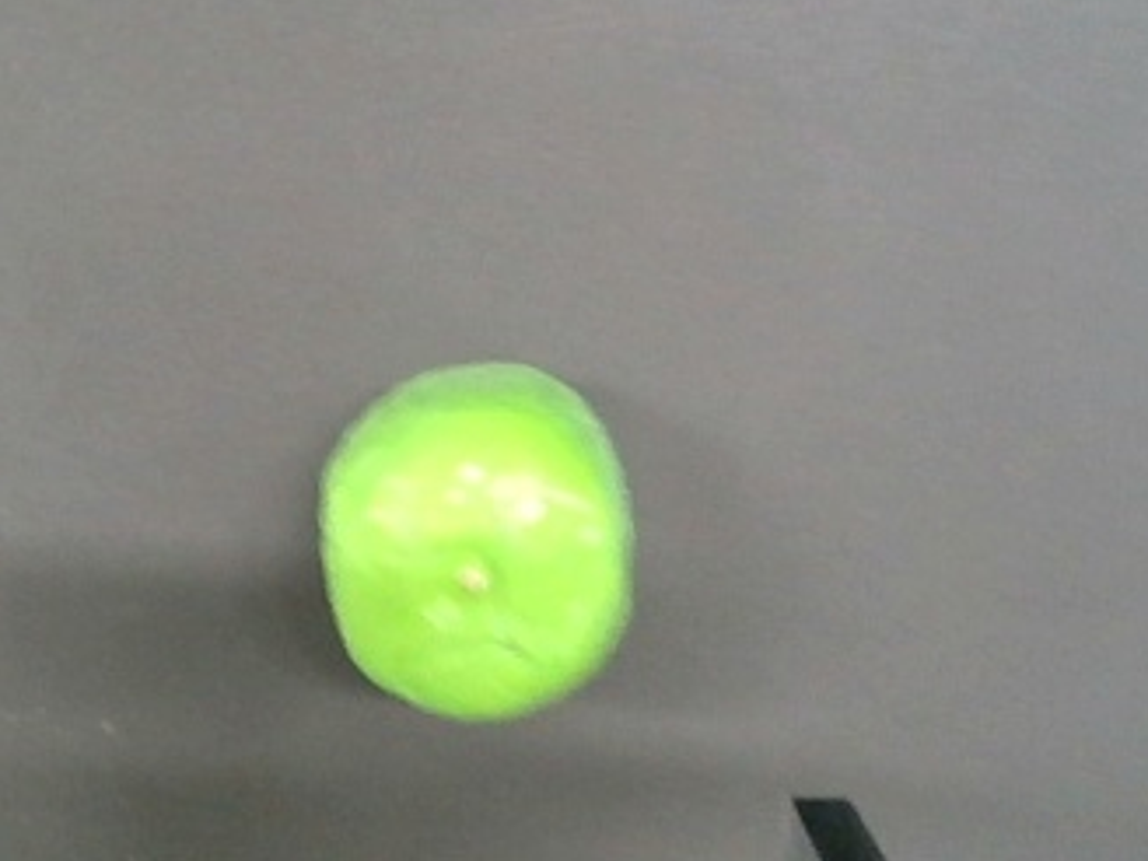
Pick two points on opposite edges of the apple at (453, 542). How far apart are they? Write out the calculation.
Physical size ≈ 6.2 cm
Edges: (320, 542), (631, 542)
Size in pixels = 631 - 320 = 311 px
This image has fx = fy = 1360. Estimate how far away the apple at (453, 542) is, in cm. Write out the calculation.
Distance from the camera = focal length × physical size / size in pixels = 1360 × 6.2 / 311 = 27.1 cm
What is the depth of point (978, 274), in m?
0.32
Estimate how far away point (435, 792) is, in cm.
33.7
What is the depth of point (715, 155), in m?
0.32
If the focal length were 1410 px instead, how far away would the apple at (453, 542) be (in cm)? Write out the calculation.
Distance from the camera = focal length × physical size / size in pixels = 1410 × 6.2 / 311 = 28.1 cm
